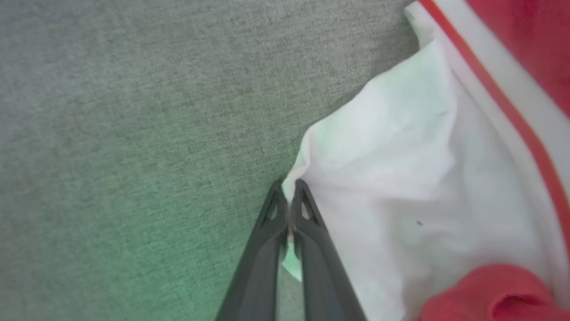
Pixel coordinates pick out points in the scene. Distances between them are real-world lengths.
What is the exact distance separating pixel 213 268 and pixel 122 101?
7.7 cm

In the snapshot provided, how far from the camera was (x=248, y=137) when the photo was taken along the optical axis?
102mm

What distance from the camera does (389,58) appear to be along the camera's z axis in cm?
10.4

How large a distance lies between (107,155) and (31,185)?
0.117 ft

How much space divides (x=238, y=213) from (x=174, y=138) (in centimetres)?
4.0

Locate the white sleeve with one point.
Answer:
[402,172]

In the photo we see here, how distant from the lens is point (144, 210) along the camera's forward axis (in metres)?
0.103

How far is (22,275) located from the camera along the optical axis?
0.107m

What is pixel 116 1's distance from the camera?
93 mm

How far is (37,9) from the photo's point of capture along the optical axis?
93 millimetres

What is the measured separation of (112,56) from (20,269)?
3.97 inches

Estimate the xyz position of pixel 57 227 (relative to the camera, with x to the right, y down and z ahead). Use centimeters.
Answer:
(-9.5, 2.8, 10.4)

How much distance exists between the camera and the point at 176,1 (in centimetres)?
9.4

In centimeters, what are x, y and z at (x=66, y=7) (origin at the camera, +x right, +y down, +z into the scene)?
(-8.7, -6.1, 9.3)

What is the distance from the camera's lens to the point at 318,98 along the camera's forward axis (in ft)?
0.345
